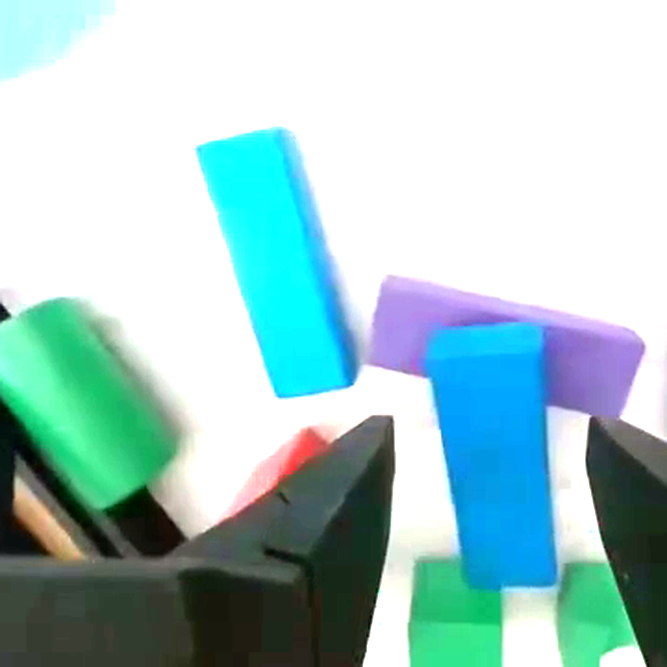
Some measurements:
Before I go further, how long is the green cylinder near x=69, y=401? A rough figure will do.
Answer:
62 millimeters
